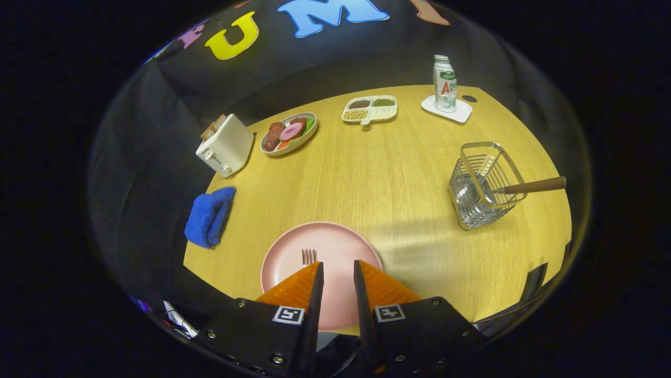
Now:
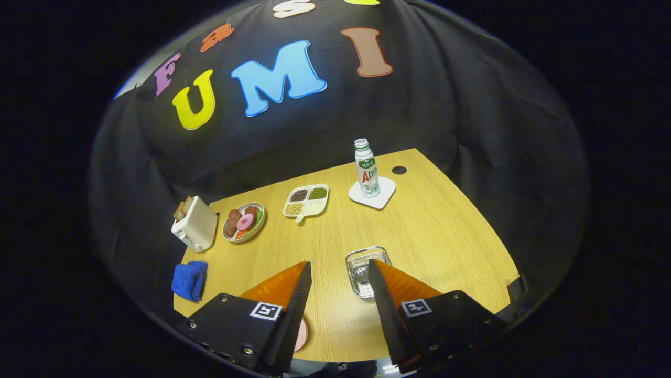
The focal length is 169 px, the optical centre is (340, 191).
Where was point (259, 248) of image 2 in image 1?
[310, 158]
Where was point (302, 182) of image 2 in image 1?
[361, 95]
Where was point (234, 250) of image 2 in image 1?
[275, 164]
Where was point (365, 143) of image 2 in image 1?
[445, 58]
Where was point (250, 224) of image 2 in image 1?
[298, 133]
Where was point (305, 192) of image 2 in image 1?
[366, 102]
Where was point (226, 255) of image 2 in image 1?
[262, 173]
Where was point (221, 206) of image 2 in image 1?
[259, 126]
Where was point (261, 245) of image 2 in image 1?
[313, 155]
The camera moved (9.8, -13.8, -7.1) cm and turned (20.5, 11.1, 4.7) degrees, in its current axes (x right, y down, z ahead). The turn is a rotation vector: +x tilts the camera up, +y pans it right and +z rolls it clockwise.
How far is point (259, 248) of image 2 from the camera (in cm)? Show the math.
Match in image 1: (310, 158)
Lens distortion: too large to triangulate
Estimated depth ≈ 44.1 cm
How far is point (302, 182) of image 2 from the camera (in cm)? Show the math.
Match in image 1: (361, 95)
Lens distortion: too large to triangulate
Estimated depth ≈ 68.7 cm
